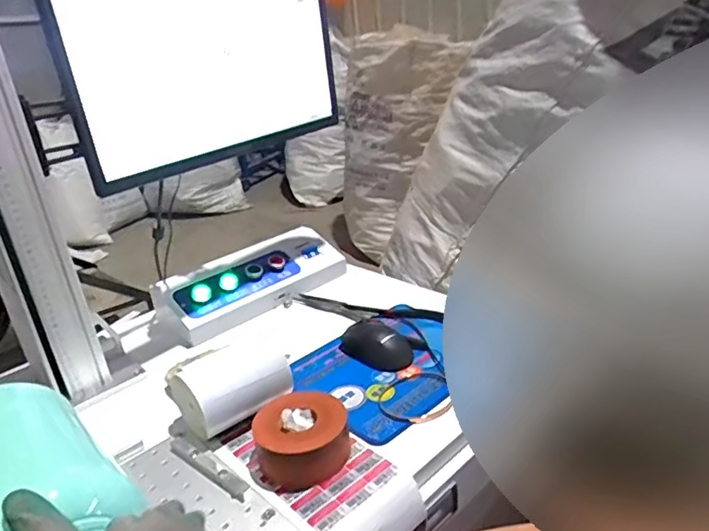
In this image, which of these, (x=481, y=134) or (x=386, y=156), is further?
(x=386, y=156)

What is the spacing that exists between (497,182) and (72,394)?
2.859 feet

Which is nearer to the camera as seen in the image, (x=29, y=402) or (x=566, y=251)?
(x=29, y=402)

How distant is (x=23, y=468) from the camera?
43.9cm

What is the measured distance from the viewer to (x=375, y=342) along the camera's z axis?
0.745 m

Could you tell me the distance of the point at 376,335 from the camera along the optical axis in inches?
29.39

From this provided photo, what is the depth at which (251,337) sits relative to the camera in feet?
2.673

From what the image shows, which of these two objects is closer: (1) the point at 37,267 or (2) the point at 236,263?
(1) the point at 37,267

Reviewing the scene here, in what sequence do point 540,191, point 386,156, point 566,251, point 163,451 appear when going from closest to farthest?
point 163,451, point 540,191, point 566,251, point 386,156

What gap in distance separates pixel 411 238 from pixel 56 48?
813 mm

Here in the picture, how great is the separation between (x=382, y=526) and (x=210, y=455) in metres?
0.195

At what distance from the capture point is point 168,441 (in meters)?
0.618

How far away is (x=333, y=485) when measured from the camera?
1.811ft

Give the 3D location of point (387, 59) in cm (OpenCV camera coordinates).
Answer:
(16.4, -103.1, 278.1)

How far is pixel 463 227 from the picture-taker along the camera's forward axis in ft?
3.984

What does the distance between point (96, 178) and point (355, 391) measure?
0.408 metres

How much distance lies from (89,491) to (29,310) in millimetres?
342

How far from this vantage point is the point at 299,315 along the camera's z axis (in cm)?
90.1

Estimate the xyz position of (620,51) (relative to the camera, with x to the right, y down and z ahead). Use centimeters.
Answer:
(59.6, -47.9, 124.6)

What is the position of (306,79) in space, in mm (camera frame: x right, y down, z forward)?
(-84, -329, 981)

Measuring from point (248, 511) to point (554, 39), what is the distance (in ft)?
3.989

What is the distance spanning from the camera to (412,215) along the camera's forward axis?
1.294 metres

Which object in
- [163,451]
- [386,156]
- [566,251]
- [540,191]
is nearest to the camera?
[163,451]
